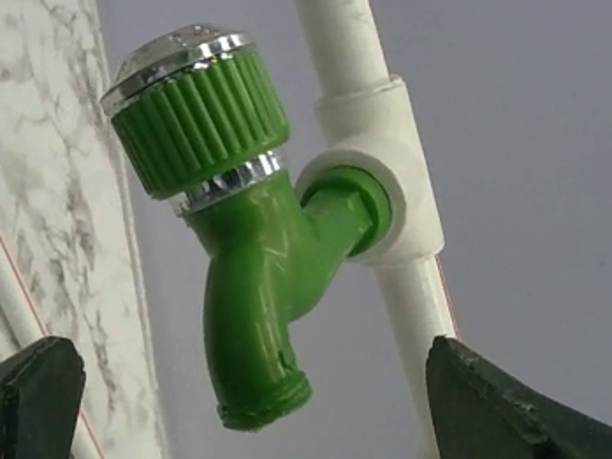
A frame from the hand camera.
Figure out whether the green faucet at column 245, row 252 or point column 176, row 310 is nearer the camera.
green faucet at column 245, row 252

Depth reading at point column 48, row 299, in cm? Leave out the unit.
61.8

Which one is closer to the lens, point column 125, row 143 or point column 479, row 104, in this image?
point column 125, row 143

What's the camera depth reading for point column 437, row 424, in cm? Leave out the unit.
13.4

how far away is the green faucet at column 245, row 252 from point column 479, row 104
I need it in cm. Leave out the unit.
53.9

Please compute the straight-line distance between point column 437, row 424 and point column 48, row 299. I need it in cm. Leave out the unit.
55.1

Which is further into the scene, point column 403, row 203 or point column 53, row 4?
point column 53, row 4

